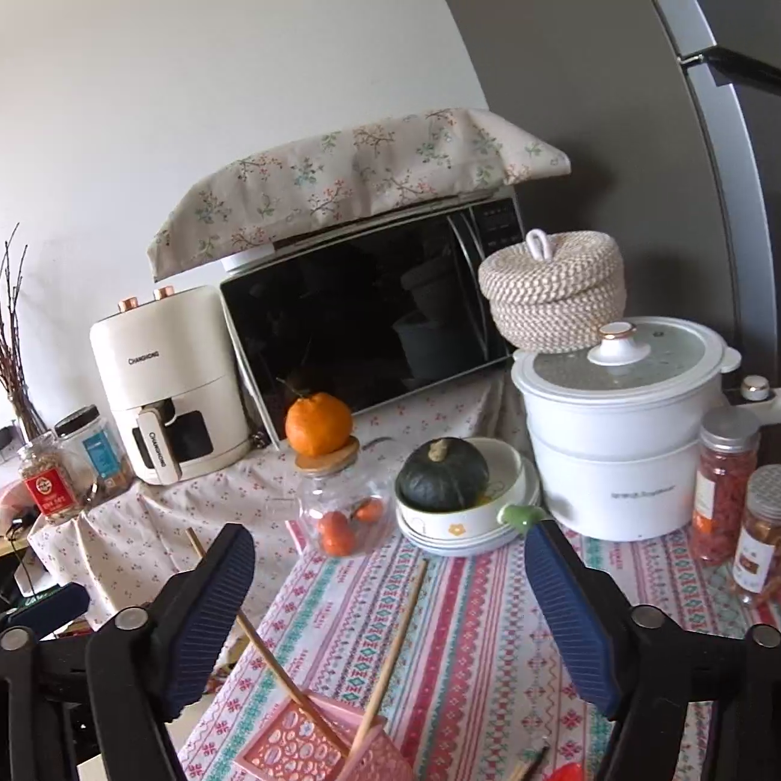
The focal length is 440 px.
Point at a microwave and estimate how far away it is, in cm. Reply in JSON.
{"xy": [370, 313], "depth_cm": 62.5}
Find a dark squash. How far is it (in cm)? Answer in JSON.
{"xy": [444, 476], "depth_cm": 47.4}
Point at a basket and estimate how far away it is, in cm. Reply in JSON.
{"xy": [287, 750], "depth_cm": 23.1}
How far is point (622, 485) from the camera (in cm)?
37.3
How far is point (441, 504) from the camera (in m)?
0.465
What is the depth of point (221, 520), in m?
0.681
